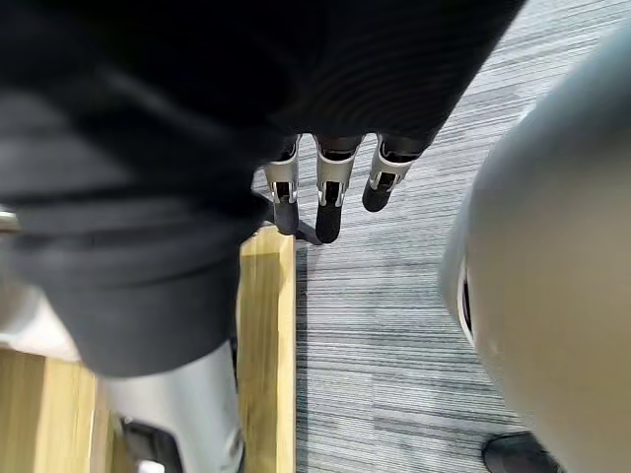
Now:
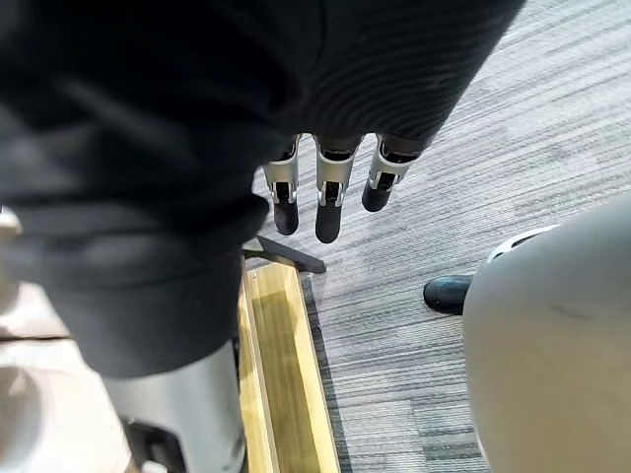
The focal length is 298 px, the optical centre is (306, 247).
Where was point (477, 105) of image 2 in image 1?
[504, 110]
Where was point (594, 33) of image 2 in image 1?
out of view
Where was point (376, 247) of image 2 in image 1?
[374, 231]
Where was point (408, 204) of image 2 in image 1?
[414, 195]
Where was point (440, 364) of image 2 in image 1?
[406, 348]
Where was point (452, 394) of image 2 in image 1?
[410, 377]
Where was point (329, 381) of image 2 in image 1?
[304, 343]
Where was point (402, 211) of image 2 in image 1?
[406, 201]
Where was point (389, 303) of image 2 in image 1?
[375, 284]
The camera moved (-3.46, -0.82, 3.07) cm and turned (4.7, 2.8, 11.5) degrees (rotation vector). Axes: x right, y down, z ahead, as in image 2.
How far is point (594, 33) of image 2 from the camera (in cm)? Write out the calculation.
Same point in image 1: out of view, so can't triangulate
Depth ≈ 49.6 cm
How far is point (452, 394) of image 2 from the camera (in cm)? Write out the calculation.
Same point in image 1: (410, 377)
Lens distortion: small
Without the rotation = (410, 377) rotated by (-4.7, -2.8, -11.5) degrees = (424, 382)
Disparity in x = 424 - 452 = -28 px
Pixels from centre = 424 - 306 = 118 px
Depth = (focal length × move right - pixels from centre × move ahead) / disparity = (298 × (-3.46) - 118 × 3.07) / (-28) = (-1031.08 - 362.26) / (-28) = -1393.34 / (-28) = 49.8 cm
